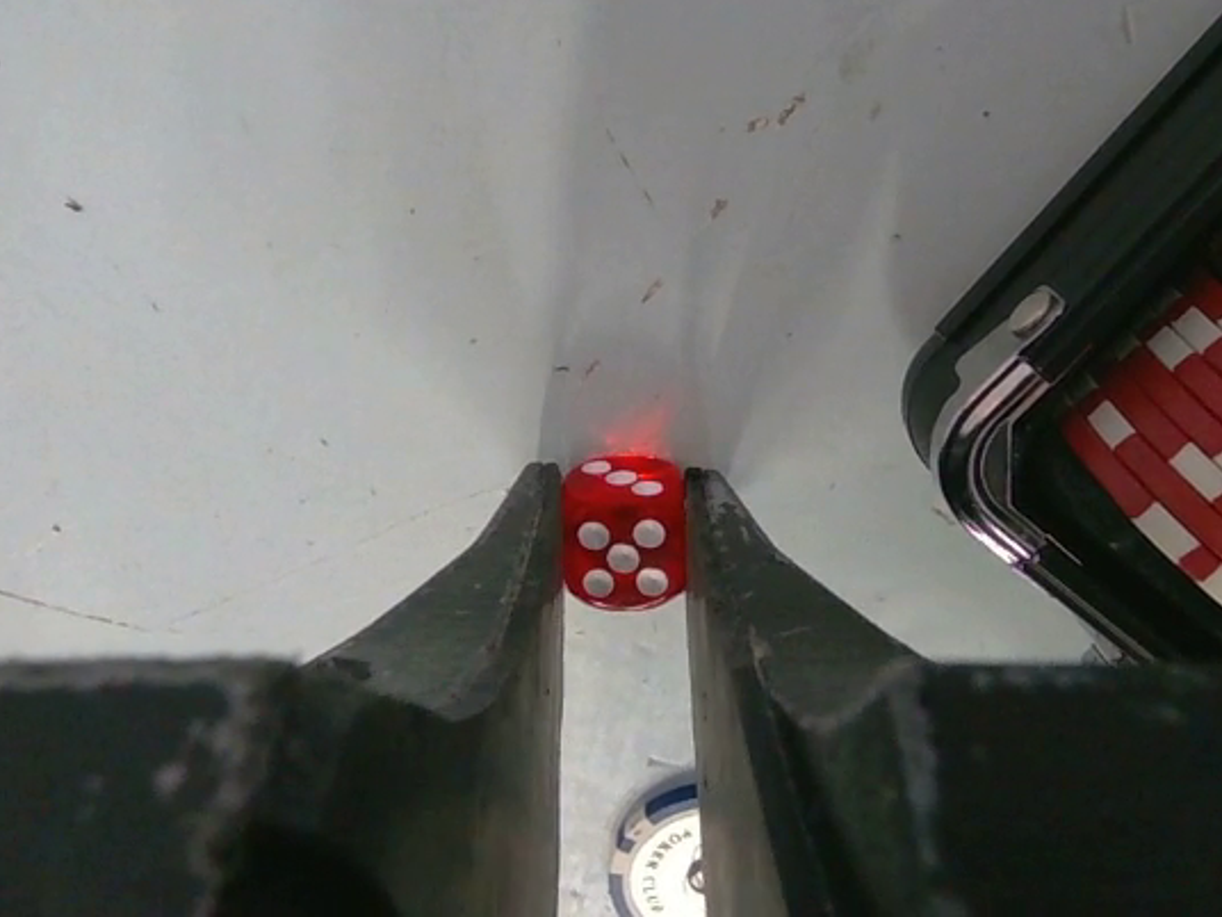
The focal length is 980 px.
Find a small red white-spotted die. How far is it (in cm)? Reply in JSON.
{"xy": [621, 489], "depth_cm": 14.1}
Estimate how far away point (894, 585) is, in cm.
15.5
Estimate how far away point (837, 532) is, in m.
0.15
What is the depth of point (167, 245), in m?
0.14
